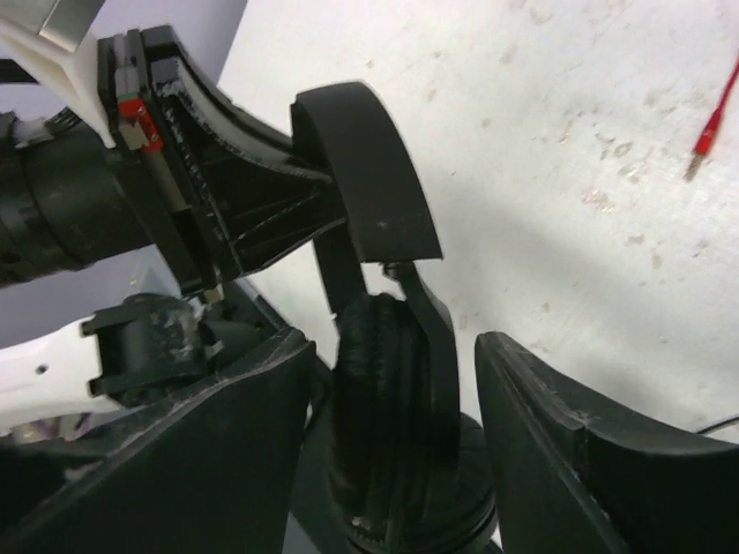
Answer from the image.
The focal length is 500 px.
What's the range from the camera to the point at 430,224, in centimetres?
That's 14.0 cm.

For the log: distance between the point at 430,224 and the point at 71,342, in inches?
About 13.8 in, straight-line.

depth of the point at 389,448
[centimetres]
That's 13.7 cm.

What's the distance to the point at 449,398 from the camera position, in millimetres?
The camera is 145 mm from the point at 449,398.

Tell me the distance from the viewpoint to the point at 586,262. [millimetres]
Roughly 304 mm.

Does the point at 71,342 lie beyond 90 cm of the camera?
No

